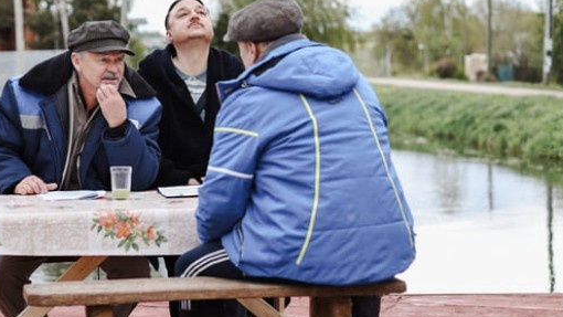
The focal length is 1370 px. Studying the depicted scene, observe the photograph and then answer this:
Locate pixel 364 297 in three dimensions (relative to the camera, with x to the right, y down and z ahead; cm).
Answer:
(24, 41, 407)

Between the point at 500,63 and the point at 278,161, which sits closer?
the point at 278,161

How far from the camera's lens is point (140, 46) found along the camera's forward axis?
40940 millimetres

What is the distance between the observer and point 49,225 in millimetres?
3837

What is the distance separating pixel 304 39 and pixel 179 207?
62 centimetres

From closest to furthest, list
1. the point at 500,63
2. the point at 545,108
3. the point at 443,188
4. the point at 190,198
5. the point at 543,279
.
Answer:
the point at 190,198, the point at 543,279, the point at 443,188, the point at 545,108, the point at 500,63

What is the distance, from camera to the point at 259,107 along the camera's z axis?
3.60 meters

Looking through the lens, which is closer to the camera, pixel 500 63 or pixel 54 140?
pixel 54 140

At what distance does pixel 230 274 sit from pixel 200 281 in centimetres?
10

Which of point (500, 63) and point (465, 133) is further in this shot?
point (500, 63)

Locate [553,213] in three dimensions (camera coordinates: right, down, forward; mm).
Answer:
(2848, 576, 14571)

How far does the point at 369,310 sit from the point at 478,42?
190ft

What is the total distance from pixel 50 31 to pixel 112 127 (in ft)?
150

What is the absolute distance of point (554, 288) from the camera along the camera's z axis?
9.97 meters

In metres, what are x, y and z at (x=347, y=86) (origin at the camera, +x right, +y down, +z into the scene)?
(0.17, -0.19, 3.63)

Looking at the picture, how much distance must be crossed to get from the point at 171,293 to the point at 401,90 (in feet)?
112

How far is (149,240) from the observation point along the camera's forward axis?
3912 mm

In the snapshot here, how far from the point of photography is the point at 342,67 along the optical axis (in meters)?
3.67

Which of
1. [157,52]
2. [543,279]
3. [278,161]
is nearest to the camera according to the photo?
[278,161]

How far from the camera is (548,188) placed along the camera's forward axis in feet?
56.9

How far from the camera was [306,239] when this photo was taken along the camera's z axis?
357 centimetres

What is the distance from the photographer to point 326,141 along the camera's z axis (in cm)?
357

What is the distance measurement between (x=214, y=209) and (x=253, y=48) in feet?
1.60
